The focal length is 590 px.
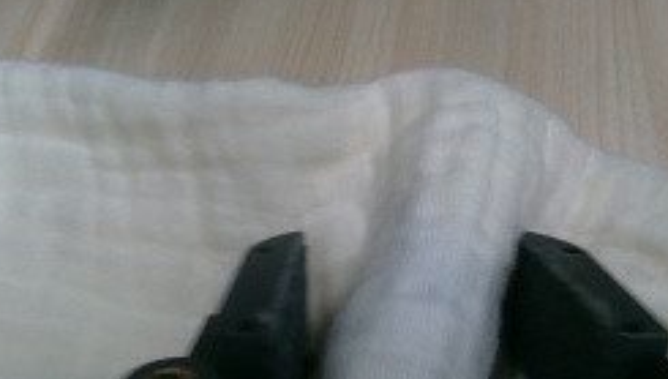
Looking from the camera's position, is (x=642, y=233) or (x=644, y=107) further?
(x=644, y=107)

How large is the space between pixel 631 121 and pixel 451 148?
6.5 cm

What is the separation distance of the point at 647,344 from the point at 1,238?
95 millimetres

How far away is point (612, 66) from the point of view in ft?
0.480

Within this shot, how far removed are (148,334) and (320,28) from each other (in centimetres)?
9.3

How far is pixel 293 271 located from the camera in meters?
0.084

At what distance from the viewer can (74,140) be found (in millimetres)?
106

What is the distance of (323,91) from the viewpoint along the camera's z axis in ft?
0.367

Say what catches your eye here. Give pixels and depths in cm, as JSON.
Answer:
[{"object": "cloth", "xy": [415, 369], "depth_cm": 7.7}]

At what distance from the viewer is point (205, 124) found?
10.5cm

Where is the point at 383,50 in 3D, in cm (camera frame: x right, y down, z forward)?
(1.2, -3.4, 15.1)

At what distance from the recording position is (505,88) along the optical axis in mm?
106

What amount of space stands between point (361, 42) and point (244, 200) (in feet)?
0.219

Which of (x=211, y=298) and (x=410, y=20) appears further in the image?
(x=410, y=20)

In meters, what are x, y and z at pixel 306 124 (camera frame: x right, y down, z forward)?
(-0.005, -0.011, 0.106)

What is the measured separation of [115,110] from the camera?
10.6cm

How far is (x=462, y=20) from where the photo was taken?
155 millimetres
